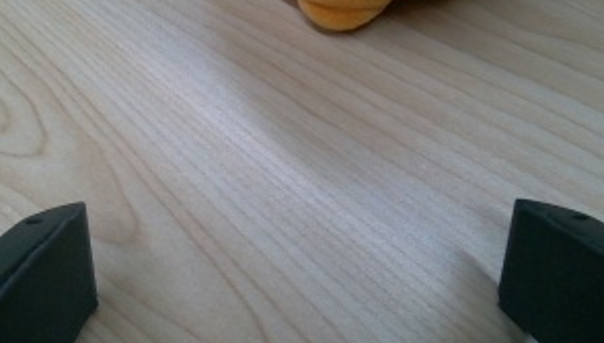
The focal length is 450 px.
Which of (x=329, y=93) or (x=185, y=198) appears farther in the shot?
(x=329, y=93)

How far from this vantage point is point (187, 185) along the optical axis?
0.11m

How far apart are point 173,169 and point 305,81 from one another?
4.5cm

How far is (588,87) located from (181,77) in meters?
0.12

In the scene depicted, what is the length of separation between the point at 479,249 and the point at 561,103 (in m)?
0.05

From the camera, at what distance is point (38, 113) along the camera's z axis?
0.12m

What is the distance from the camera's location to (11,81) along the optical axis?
119 mm

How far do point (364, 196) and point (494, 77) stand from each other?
5.7 cm

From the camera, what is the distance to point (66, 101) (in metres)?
0.12

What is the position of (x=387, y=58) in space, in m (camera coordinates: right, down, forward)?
(0.025, -0.033, 0.135)

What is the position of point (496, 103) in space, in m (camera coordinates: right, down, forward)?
(0.053, -0.019, 0.131)

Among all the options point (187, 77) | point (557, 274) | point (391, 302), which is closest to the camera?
point (557, 274)

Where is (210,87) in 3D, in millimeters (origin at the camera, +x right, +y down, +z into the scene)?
(-26, -24, 125)

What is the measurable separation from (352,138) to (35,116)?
0.281ft

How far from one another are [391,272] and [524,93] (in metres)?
0.07

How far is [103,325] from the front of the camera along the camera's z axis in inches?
3.56

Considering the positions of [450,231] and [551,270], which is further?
[450,231]

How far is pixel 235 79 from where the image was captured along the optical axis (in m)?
0.13

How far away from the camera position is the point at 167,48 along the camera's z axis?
0.13 m

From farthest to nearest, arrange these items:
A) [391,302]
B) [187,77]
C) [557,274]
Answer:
[187,77]
[391,302]
[557,274]

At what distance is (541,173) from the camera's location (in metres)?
0.12

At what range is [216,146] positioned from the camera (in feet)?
0.38

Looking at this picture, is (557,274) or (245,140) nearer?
(557,274)
